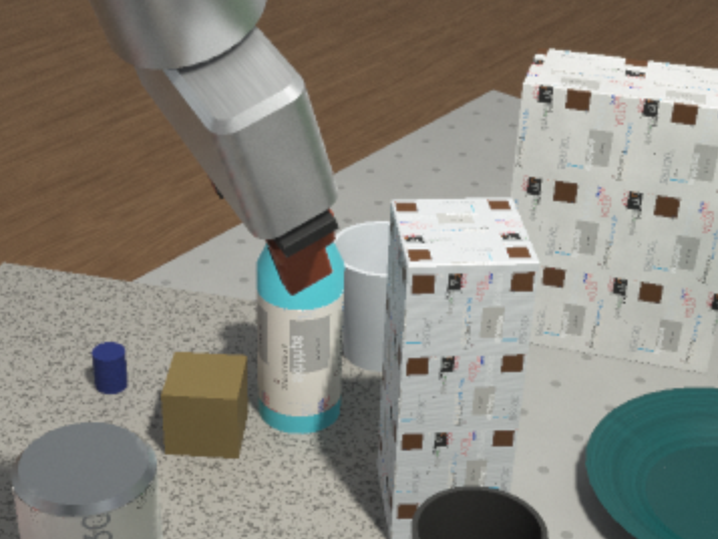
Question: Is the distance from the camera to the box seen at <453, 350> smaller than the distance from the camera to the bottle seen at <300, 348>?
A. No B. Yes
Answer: B. Yes

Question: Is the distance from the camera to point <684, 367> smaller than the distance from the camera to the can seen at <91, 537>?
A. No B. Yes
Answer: A. No

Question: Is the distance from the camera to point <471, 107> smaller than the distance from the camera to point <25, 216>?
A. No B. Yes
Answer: B. Yes

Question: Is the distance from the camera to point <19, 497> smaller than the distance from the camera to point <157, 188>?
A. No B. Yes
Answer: B. Yes

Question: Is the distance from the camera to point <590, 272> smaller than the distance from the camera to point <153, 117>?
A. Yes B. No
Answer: A. Yes

